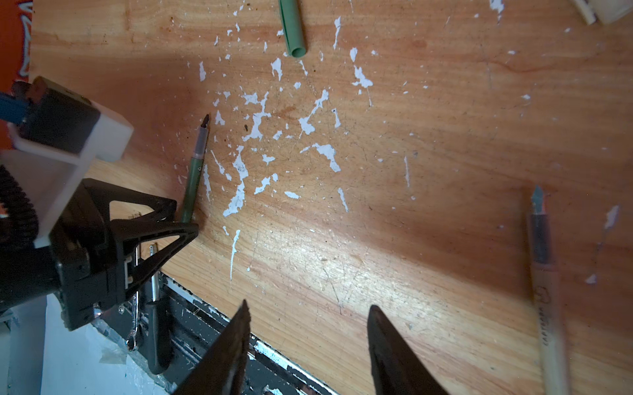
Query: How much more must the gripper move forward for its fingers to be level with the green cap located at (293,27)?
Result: Approximately 0.159 metres.
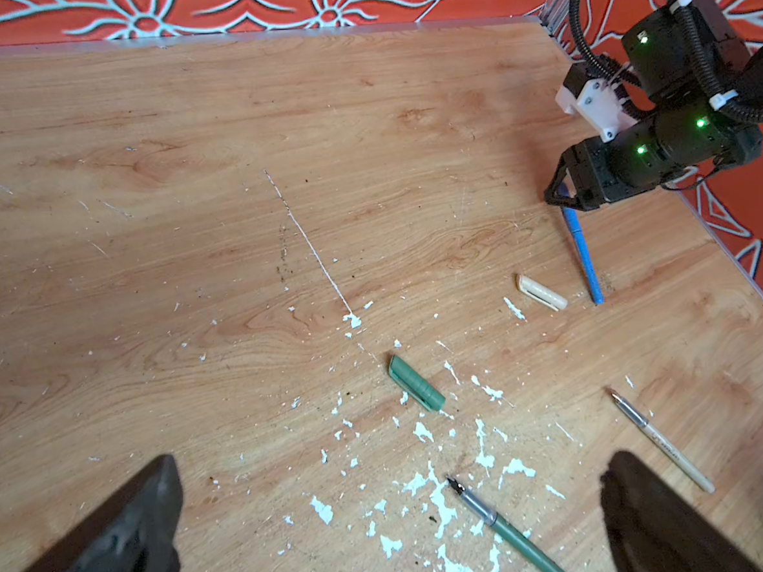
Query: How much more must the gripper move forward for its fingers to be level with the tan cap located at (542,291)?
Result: Approximately 0.329 metres.
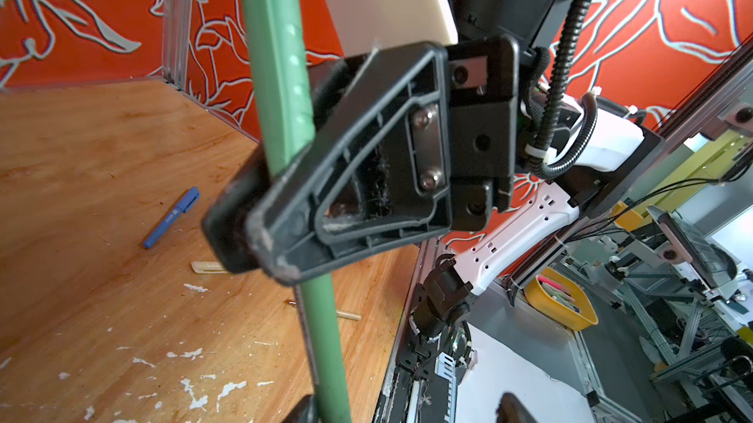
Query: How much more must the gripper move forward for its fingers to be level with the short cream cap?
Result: Approximately 0.295 metres.
